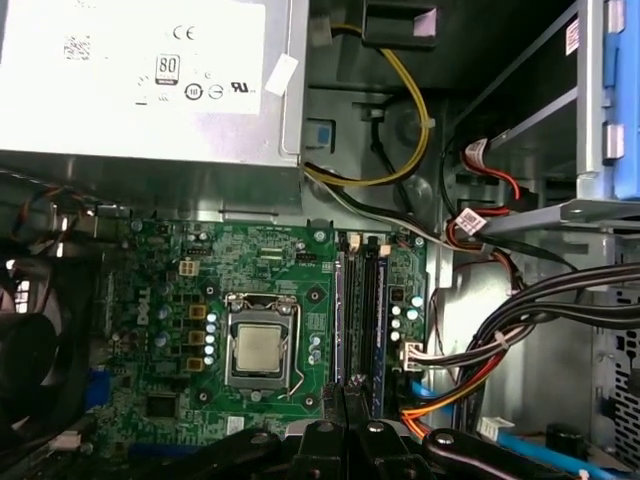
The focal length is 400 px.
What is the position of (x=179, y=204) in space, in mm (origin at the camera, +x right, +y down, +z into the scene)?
(-94, -28, 268)

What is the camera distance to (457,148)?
0.286 m

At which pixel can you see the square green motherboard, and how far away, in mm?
(201,290), 284 mm

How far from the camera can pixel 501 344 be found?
23.2cm

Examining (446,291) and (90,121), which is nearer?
(90,121)

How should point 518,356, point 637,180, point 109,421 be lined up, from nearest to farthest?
1. point 637,180
2. point 109,421
3. point 518,356

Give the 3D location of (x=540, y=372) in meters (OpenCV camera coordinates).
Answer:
(0.174, 0.100, 0.308)

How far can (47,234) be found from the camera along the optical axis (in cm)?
22.4

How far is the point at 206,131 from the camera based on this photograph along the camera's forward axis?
14.7 centimetres

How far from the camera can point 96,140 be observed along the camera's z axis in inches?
5.73

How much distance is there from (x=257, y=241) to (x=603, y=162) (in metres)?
0.208

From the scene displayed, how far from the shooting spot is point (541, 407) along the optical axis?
0.306 meters

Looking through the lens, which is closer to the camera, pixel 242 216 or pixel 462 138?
pixel 462 138

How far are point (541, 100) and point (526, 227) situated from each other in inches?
2.42

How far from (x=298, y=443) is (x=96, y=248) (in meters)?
0.205

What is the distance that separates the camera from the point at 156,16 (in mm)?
148

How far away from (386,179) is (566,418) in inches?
9.44

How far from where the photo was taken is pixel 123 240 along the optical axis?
0.928ft
